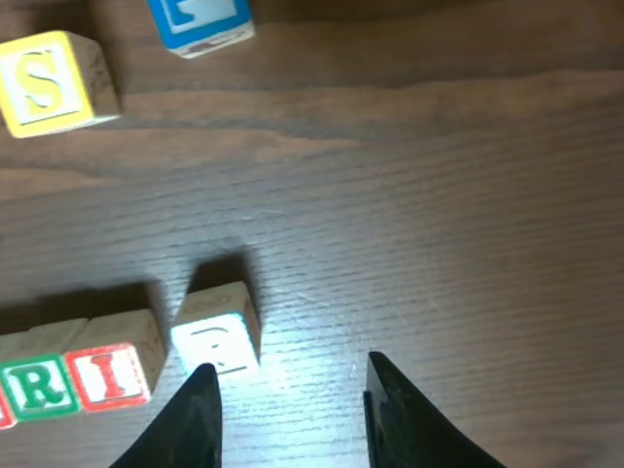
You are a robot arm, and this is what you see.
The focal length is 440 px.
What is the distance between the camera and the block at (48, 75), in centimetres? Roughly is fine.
14 cm
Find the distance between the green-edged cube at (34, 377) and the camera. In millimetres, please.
178 mm
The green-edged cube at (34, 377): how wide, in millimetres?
28 mm
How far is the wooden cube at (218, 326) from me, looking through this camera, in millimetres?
173 mm
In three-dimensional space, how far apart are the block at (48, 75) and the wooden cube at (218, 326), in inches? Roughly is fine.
4 in
